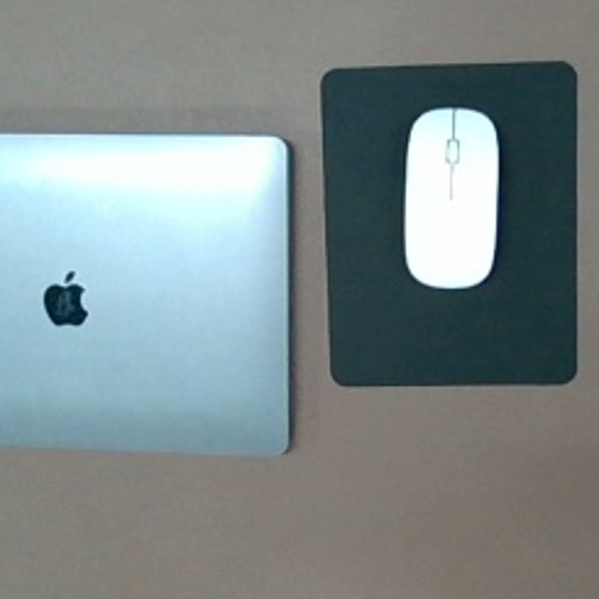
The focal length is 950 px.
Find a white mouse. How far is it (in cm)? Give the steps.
Pixel: (451, 150)
Opposite edges: (451, 108), (451, 287)
Apparent size = 287 - 108 = 179 px
Real size ≈ 11.3 cm
Depth = focal length * real size / apparent size = 950 * 11.3 / 179 = 60.0 cm
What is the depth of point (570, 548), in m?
0.648
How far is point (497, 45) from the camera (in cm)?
60.1
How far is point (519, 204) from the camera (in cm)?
61.4
